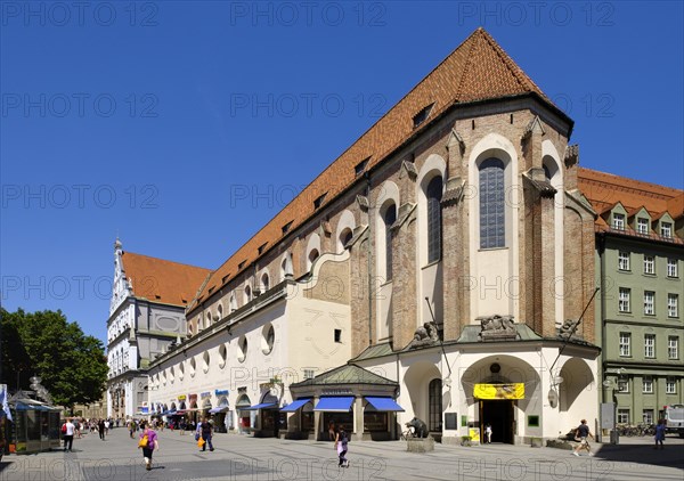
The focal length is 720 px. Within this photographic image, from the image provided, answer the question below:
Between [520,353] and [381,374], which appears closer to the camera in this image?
[520,353]

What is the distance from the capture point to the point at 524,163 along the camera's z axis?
3756cm

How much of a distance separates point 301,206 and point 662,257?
101 ft

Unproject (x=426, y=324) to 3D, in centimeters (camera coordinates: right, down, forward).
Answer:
(454, 448, 3859)

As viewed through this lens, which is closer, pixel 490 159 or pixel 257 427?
pixel 490 159

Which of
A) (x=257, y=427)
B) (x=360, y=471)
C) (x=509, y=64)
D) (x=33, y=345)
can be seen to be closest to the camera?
(x=360, y=471)

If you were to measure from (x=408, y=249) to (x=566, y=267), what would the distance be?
8618 mm

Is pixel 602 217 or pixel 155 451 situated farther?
pixel 602 217

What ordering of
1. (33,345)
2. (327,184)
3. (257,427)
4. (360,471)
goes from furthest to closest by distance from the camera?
(33,345) > (327,184) > (257,427) > (360,471)

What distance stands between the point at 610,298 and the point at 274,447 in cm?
2571

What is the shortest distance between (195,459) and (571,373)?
2022 cm

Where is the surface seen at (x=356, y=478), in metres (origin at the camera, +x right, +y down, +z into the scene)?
(0.42, 6.93, 21.05)

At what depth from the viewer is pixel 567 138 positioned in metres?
41.2

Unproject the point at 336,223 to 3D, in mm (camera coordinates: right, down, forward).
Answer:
(-376, -1213, 52969)

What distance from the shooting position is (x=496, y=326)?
35344 millimetres

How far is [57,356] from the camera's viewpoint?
79.8 metres

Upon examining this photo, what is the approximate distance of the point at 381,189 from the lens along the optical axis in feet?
153

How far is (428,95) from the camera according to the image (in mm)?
47844

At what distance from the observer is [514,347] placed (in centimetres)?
3475

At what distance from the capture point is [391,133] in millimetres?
50281

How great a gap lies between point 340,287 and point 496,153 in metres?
14.9

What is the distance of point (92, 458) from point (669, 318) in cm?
3926

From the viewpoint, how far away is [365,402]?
39344mm
